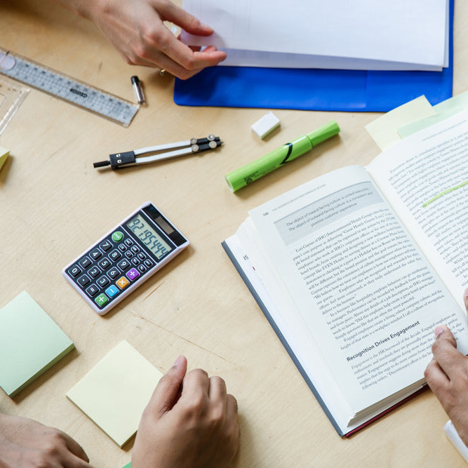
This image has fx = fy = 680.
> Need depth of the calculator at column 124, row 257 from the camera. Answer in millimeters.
611mm.
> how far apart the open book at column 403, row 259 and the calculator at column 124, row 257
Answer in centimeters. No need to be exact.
25cm.
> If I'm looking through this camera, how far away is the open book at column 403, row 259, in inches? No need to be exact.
23in.
